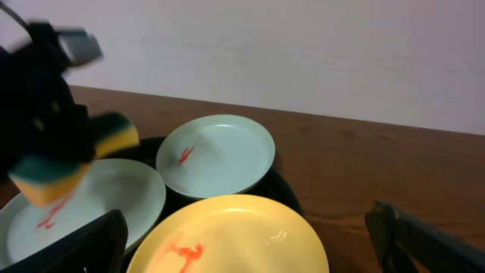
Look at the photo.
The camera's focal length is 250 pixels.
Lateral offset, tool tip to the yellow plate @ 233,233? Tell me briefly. 0.009 metres left to line up with the yellow plate @ 233,233.
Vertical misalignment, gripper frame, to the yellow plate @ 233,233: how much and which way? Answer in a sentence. Shift 0.142 metres down to line up.
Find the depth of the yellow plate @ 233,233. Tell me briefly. Somewhere near 0.273 metres.
